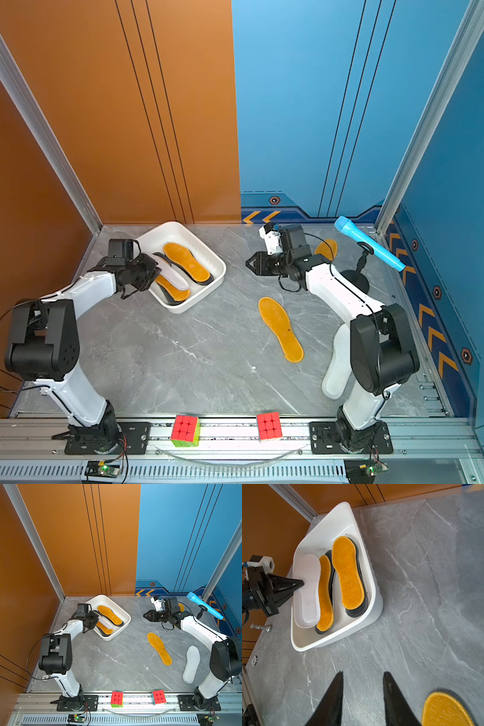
Is the white insole at pixel (308, 589) on the left or right of the gripper as seen in the photo?
=> left
What's the approach-axis offset to the white insole at pixel (308, 589) from the fingertips, in cm?
=> 26.1cm
